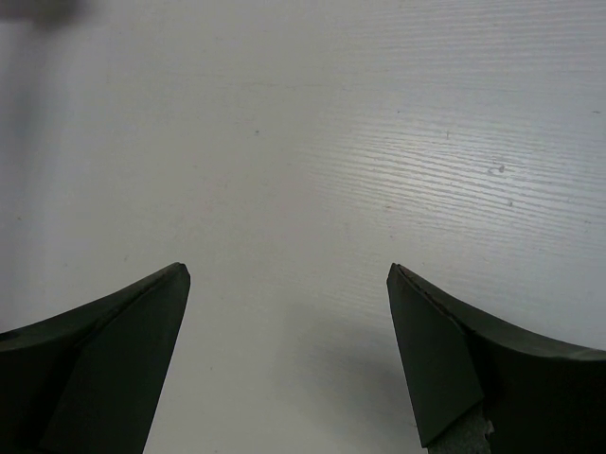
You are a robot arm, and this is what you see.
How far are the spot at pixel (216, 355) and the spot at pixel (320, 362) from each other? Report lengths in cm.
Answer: 9.7 cm.
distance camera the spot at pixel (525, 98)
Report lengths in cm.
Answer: 22.8 cm.
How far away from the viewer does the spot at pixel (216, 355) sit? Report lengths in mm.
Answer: 318 mm.
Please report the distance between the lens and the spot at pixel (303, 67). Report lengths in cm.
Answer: 29.6 cm.
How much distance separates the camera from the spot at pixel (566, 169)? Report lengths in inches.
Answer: 8.5 in.
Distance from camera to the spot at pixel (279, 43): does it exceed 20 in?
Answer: No.
